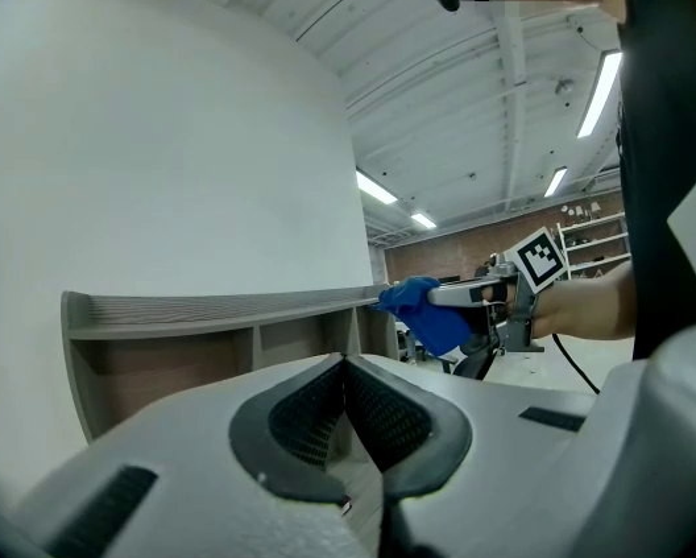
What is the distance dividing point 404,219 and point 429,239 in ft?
3.427

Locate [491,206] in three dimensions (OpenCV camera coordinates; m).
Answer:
(3.239, -1.556, 3.755)

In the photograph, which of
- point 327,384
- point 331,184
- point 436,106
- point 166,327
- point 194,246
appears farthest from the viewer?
point 436,106

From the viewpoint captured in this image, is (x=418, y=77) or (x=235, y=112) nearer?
(x=235, y=112)

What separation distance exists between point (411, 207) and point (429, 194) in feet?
1.867

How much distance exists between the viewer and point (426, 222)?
161.86 inches

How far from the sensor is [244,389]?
0.240 ft

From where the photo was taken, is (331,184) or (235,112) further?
(331,184)

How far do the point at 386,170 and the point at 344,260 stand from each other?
2337 mm

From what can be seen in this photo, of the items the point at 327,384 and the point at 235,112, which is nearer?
the point at 327,384

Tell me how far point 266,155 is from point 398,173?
8.493 ft

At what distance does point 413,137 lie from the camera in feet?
6.247

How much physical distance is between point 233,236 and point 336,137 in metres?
0.826

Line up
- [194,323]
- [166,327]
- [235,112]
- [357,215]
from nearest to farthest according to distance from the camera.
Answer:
1. [166,327]
2. [194,323]
3. [235,112]
4. [357,215]

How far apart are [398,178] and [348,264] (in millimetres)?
2567

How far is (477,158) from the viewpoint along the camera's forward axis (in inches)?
90.87

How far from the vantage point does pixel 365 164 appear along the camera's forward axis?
234.9 cm

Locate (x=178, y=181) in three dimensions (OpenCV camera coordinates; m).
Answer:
(-0.403, -0.222, 0.347)

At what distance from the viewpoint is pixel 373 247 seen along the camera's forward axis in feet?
15.929

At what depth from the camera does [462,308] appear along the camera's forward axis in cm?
28.2

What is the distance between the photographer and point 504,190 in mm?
3278

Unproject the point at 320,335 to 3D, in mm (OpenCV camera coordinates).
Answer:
(-89, 190, 655)

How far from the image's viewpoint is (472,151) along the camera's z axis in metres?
2.143
